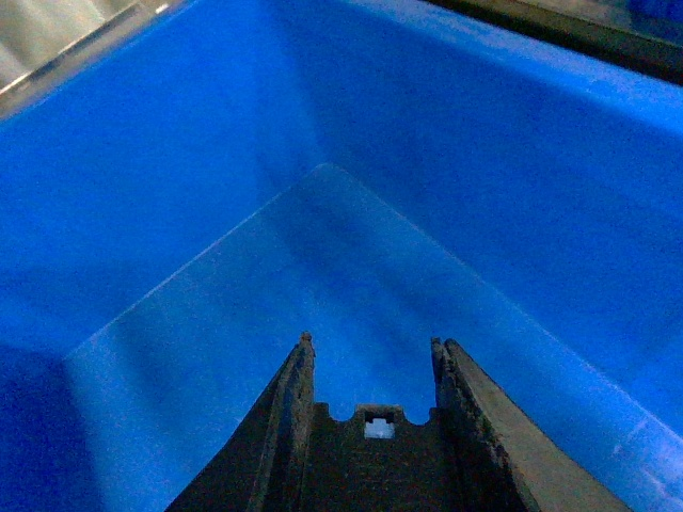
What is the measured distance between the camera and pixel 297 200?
1.235ft

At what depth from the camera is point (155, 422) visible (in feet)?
0.986

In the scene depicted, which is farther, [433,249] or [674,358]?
[433,249]

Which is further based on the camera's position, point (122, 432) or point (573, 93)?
point (122, 432)

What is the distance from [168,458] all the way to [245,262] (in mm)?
154

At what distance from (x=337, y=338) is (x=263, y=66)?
203 millimetres

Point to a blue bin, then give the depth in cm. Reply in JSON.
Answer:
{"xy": [215, 160], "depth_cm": 33.1}

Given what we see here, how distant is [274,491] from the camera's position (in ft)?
0.204

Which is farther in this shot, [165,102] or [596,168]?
[165,102]

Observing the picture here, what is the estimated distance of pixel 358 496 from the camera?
2.86 inches

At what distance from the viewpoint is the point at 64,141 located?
26.8 cm

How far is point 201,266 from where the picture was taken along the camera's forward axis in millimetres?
367

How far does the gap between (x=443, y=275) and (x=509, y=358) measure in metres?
0.072

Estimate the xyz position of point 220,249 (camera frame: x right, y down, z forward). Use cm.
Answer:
(-10.5, -1.1, 37.1)

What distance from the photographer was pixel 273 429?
2.74 inches

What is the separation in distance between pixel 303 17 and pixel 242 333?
219mm

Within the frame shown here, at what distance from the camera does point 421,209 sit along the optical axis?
0.301m

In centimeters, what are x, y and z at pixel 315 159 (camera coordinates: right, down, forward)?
(-2.3, -9.2, 38.5)
